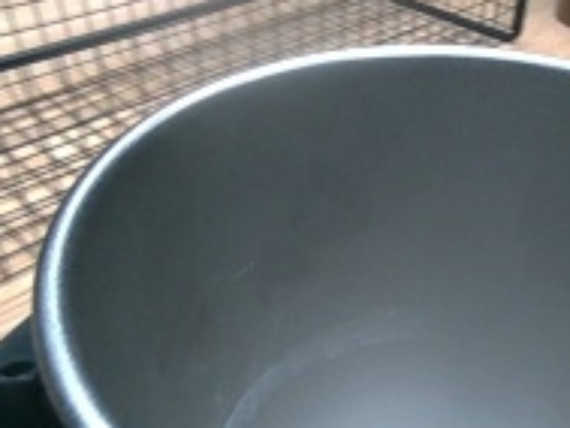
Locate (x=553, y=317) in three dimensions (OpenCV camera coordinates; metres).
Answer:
(0.044, 0.017, 0.102)

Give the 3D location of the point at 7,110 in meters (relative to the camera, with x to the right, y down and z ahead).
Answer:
(-0.140, -0.053, 0.361)

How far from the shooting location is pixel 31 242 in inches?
10.77

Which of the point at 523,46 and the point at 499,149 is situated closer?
the point at 499,149

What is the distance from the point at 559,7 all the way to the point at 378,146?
417mm

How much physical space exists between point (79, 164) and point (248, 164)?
243mm

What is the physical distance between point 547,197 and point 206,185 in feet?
0.163

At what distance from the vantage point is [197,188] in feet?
0.283

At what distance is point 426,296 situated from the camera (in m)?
0.114

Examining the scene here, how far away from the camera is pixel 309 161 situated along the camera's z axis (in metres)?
0.096

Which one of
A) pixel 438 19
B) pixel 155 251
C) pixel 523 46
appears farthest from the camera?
pixel 438 19

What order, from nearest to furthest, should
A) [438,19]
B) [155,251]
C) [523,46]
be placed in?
1. [155,251]
2. [523,46]
3. [438,19]

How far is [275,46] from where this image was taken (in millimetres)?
419

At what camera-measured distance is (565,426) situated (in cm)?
10.4

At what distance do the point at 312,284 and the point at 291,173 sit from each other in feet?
0.070

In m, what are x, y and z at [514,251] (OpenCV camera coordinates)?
(0.037, 0.006, 0.102)

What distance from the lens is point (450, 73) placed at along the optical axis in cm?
9.1

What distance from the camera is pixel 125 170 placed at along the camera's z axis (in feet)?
0.245

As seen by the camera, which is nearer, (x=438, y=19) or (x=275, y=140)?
(x=275, y=140)

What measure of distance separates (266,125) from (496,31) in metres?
0.381

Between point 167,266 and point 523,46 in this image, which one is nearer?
point 167,266

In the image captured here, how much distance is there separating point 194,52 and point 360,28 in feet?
0.364

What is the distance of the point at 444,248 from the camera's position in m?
0.107
